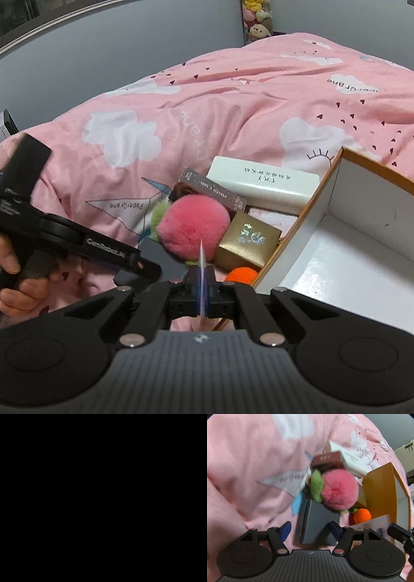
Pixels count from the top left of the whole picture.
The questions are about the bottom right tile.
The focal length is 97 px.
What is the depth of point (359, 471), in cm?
25.1
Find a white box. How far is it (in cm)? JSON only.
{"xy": [353, 460], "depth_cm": 22.9}
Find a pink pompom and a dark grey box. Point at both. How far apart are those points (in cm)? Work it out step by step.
Pink pompom: at (339, 490), depth ≈ 14.8 cm
Dark grey box: at (318, 524), depth ≈ 14.8 cm
Gap across the image ≈ 6.2 cm
Depth gap = 14.8 - 14.8 = 0.0 cm
Total distance = sqrt(gap across the image^2 + depth gap^2) = sqrt(6.2^2 + 0.0^2) = 6.2 cm
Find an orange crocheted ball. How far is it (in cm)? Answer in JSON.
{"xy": [362, 516], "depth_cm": 18.9}
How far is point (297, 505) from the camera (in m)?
0.171
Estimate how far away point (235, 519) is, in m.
0.068
